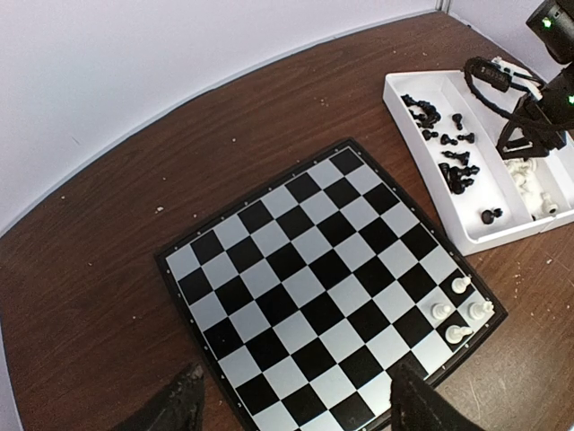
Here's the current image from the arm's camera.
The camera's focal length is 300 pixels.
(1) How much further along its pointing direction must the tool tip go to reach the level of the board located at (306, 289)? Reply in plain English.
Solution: 6.9 in or so.
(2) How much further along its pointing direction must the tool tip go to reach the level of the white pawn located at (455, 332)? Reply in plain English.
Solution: 4.4 in or so.
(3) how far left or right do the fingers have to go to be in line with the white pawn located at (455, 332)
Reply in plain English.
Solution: My estimate is 5.5 in right.
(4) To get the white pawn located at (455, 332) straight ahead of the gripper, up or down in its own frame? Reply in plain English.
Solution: It's down in the gripper's frame.
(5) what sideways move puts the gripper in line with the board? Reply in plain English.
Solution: Approximately 0.3 in right.
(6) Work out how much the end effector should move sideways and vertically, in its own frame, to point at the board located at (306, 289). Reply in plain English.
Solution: Move the gripper 0.3 in right and 3.6 in down.
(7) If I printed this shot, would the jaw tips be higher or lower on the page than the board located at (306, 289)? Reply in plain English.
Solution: In the shot, the jaw tips appear lower than the board located at (306, 289).
